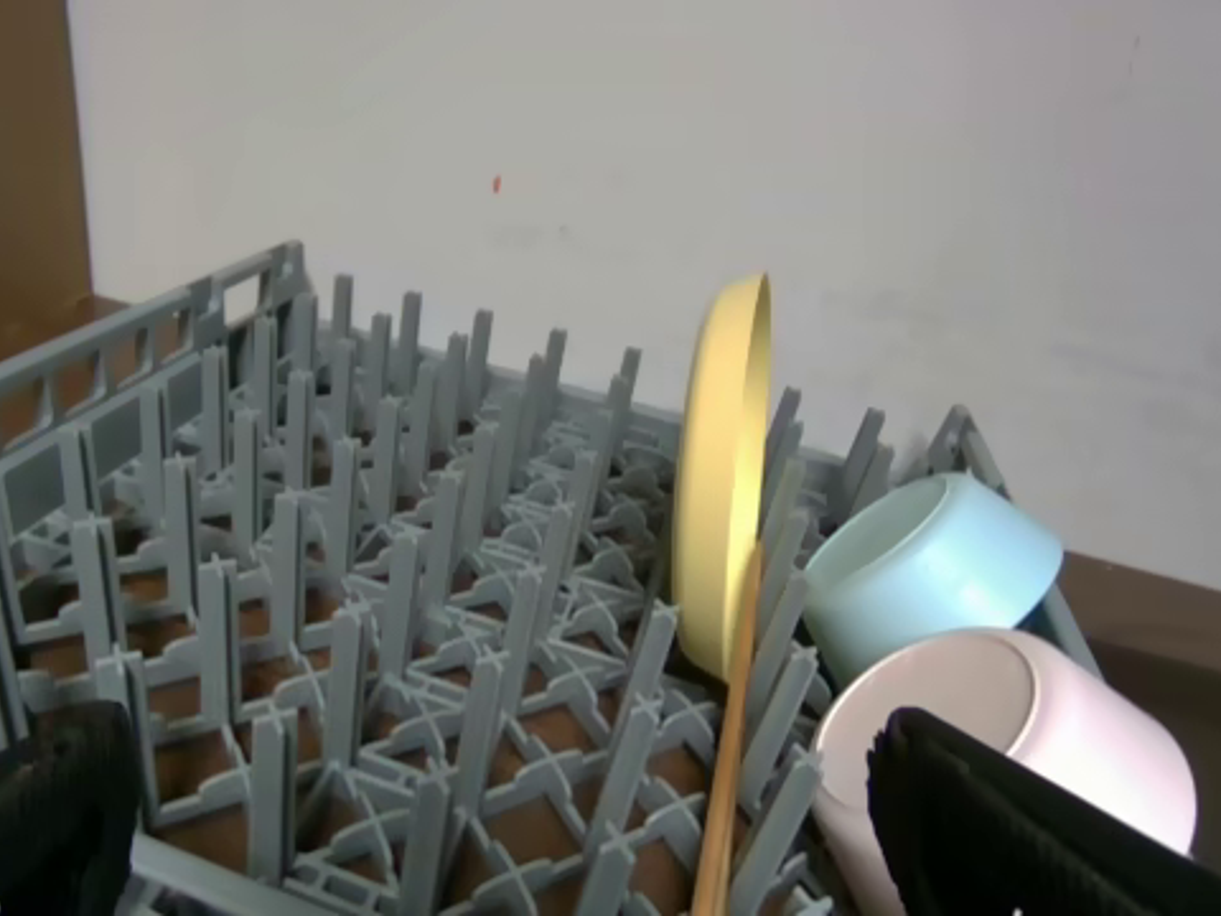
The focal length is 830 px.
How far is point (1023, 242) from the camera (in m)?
0.523
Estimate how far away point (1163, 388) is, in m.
0.535
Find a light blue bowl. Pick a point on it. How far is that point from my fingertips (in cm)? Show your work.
Where the fingertips would meet: at (499, 751), depth: about 9.5 cm
Light blue bowl: at (939, 563), depth: about 33.8 cm
Ahead = object depth - fingertip depth = 33.8 - 9.5 = 24.3 cm
Right of the fingertips: about 17.9 cm
Down from the fingertips: about 0.9 cm
Straight-line distance = sqrt(ahead^2 + right^2 + down^2) = sqrt(24.3^2 + 17.9^2 + 0.9^2) = 30.2 cm
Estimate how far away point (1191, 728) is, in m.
0.439
